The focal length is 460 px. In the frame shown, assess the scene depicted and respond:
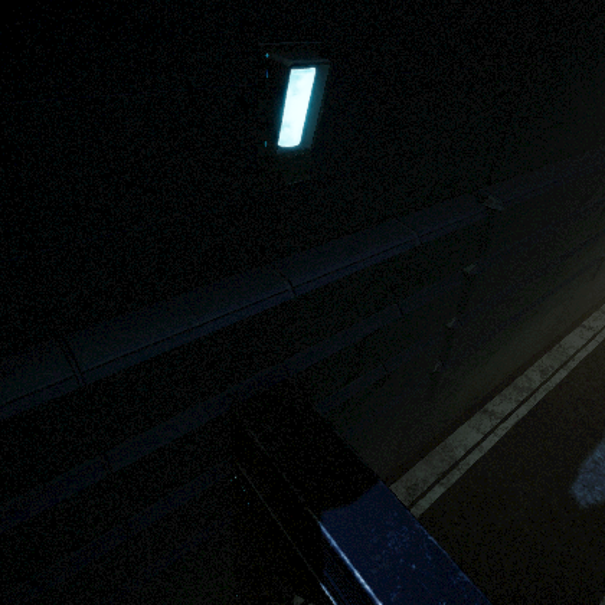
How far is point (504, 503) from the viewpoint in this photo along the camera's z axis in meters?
8.57

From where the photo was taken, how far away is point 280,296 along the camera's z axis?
3.58m

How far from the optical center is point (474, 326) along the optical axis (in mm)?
6663

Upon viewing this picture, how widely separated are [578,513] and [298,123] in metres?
9.24

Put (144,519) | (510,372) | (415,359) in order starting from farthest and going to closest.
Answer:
(510,372) → (415,359) → (144,519)

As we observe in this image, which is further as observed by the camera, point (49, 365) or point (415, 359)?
point (415, 359)

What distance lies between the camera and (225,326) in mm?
3351

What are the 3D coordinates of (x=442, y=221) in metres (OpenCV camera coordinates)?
(1.46, -0.84, 4.56)

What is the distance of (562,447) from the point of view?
31.2ft

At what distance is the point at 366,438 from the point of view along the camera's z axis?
6.39 m

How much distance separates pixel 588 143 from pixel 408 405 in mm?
4637

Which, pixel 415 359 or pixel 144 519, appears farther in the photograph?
pixel 415 359

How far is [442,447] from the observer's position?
9.41 metres

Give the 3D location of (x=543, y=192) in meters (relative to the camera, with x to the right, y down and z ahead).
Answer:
(3.12, -1.42, 5.52)

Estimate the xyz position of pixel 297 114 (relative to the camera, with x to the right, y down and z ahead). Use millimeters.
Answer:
(-22, -1148, 2748)

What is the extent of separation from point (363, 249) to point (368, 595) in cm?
252

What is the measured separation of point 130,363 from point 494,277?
4.85 m

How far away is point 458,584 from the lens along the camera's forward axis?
299 centimetres

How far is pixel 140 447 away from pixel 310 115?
2.66m

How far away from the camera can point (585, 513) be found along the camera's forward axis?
8.45 metres

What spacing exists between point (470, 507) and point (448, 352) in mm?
3714

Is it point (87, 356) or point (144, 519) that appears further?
point (144, 519)

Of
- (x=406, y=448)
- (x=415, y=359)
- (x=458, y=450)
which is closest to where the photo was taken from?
(x=415, y=359)
